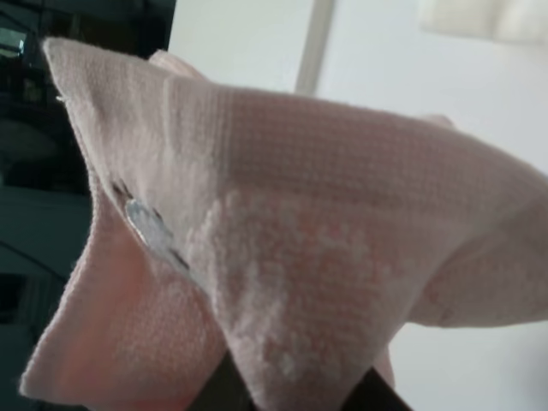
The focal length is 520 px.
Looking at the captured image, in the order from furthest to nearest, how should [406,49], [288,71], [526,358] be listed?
[288,71] → [406,49] → [526,358]

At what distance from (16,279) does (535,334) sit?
2746mm

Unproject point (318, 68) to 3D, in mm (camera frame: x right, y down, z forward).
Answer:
(32, -105, 397)

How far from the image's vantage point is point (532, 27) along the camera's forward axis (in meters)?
0.242

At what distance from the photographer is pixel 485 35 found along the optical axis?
263 mm

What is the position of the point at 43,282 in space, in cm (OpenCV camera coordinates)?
(-116.8, 37.6, 264.2)

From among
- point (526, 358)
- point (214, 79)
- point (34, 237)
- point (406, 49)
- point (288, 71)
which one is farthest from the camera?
point (34, 237)

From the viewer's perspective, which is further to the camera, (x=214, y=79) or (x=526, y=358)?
(x=214, y=79)

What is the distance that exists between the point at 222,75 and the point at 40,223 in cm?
232.0

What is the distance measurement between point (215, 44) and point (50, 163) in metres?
2.332

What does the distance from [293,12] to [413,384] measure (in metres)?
0.305

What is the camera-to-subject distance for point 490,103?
26.1 centimetres

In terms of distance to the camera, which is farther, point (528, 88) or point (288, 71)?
point (288, 71)

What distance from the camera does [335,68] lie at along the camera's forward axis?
37.9cm

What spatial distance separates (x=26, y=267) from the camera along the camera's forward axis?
2574 mm

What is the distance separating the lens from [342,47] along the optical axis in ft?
1.231

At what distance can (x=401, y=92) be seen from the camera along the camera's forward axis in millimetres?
318

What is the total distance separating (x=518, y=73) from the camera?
24.8cm

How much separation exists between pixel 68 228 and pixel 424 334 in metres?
2.624

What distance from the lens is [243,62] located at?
20.08 inches

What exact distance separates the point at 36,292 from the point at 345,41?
2.641m

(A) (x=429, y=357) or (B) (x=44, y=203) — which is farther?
(B) (x=44, y=203)

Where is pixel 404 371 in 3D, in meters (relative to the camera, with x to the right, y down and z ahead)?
(0.071, 0.091, 0.290)
